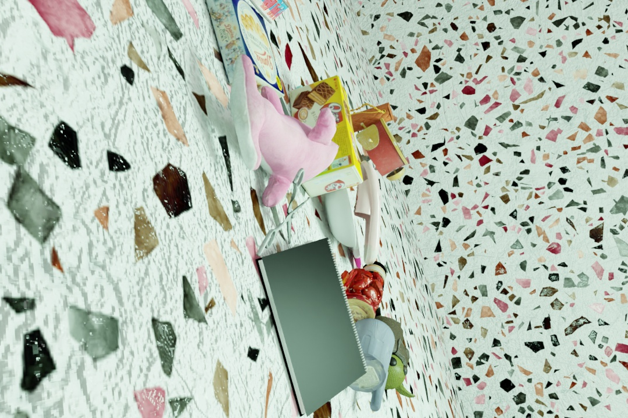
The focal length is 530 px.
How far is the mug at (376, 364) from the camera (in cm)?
91.8
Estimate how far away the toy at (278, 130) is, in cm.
75.4
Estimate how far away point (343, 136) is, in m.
1.007
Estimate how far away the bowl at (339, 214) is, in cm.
106.4
